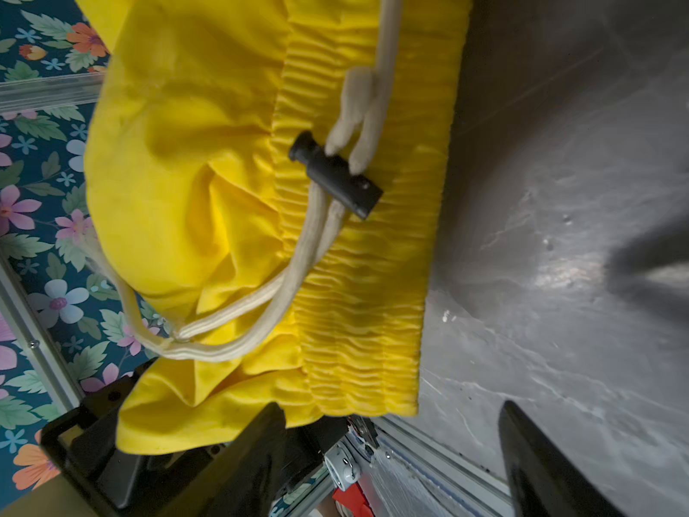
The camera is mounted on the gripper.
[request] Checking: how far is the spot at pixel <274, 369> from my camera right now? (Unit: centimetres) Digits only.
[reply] 13.4
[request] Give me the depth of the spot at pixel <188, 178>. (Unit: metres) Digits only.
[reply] 0.105
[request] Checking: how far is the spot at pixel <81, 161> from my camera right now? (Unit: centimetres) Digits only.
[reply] 72.1
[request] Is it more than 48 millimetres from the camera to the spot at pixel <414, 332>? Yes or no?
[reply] Yes
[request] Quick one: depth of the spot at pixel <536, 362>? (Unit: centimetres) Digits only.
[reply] 12.6
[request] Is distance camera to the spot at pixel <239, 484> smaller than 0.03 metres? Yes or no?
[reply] No
